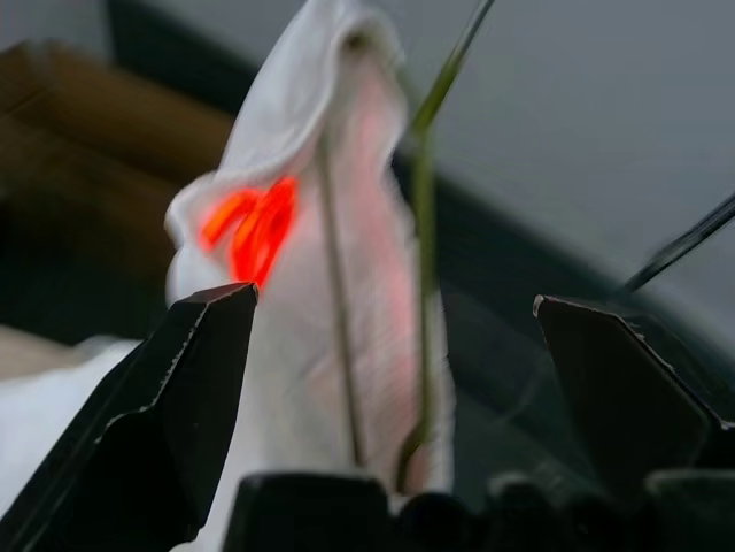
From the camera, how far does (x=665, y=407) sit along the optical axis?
0.07 metres

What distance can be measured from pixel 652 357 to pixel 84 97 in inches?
41.06

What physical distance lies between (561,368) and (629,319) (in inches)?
0.87

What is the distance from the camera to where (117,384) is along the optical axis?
0.203ft

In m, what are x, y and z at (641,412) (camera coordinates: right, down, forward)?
(0.044, 0.022, 0.071)

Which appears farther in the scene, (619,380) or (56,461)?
(619,380)

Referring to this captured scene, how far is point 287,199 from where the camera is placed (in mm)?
168

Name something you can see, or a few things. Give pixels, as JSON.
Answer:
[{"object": "bunched cloth", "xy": [298, 265]}, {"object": "wire hanger", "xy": [425, 229]}]

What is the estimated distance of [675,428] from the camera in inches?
2.53

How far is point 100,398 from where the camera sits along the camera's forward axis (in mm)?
60

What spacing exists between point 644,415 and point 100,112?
1.03m

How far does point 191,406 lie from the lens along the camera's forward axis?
6.6cm

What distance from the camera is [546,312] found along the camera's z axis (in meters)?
0.10

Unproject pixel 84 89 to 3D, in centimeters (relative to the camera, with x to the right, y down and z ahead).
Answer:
(-52.7, -34.9, 85.8)

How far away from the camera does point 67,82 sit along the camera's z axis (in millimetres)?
859

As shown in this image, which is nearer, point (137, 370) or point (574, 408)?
point (137, 370)
